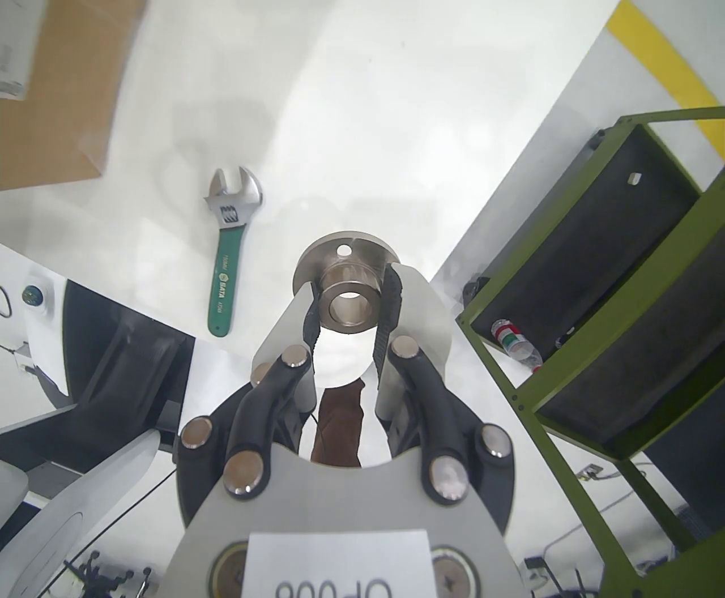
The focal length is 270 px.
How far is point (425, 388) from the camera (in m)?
0.075
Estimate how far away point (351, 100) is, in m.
0.182
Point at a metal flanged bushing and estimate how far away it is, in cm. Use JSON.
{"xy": [346, 264], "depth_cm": 12.7}
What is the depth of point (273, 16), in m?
0.165
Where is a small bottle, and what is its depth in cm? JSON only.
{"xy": [514, 343], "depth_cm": 72.2}
